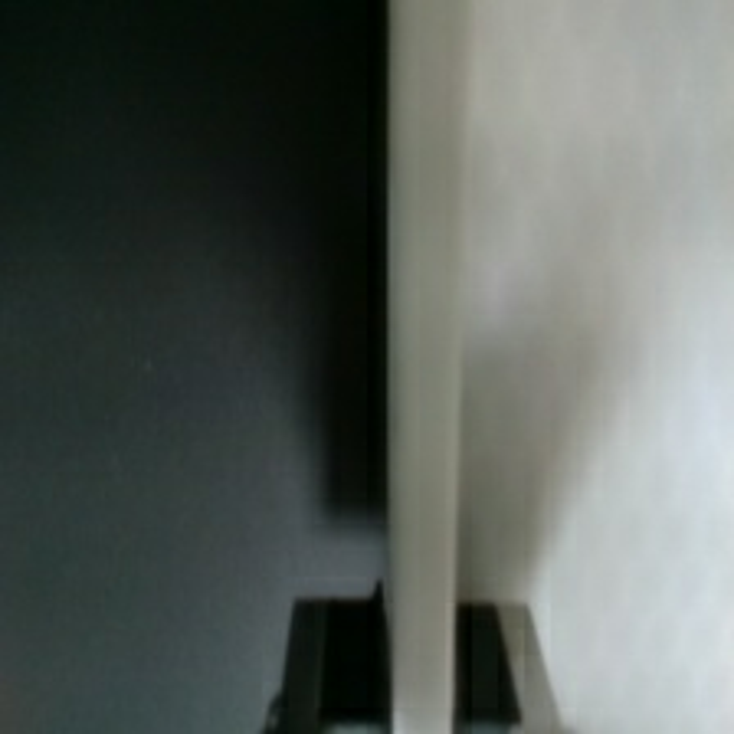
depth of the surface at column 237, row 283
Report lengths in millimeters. about 85 millimeters
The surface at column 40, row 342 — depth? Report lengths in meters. about 0.087 meters
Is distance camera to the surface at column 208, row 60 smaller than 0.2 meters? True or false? true
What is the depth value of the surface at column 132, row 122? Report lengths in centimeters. about 8.1 centimeters
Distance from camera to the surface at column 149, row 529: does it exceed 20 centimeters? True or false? false
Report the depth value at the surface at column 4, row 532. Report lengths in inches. about 3.8 inches
